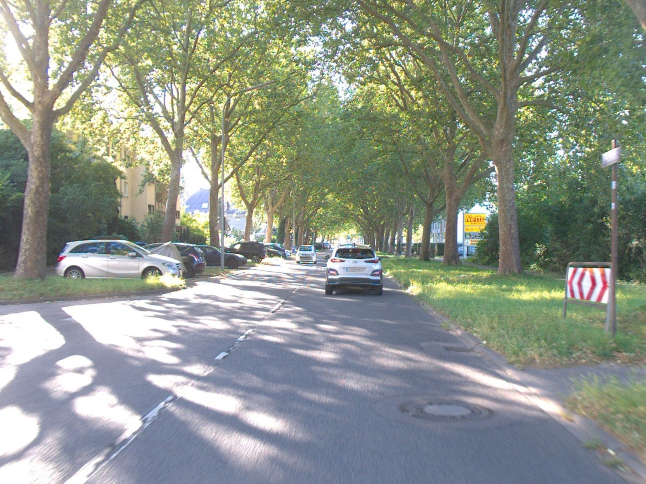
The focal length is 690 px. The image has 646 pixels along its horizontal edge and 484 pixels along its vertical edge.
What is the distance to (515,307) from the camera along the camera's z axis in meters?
15.1

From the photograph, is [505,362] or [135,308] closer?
[505,362]

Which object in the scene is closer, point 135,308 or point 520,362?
point 520,362

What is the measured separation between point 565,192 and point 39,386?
37.1 meters

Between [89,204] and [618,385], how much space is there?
28514 mm

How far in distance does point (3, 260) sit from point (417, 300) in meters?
18.8

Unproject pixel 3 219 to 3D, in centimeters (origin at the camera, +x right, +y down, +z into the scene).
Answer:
(-1304, -90, 2890)

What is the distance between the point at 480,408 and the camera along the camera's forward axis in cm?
686

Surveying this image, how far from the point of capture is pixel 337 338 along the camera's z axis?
466 inches

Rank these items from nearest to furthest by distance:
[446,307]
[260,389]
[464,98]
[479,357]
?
[260,389], [479,357], [446,307], [464,98]

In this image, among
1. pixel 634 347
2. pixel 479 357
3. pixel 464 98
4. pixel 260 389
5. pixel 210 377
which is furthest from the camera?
pixel 464 98

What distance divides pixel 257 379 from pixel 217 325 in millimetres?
5466

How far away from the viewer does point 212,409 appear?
6.58m

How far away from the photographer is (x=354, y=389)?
7.62 m

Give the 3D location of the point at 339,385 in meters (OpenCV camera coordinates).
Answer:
(0.19, 1.55, 7.88)

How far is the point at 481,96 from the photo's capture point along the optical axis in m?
30.3

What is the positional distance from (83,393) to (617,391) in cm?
542

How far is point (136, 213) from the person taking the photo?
62576 mm

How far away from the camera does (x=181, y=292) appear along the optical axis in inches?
871

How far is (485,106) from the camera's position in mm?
31250

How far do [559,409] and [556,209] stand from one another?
35.1m

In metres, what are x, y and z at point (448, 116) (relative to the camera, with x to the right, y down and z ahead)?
(5.85, -5.57, 32.21)

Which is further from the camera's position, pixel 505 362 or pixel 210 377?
pixel 505 362
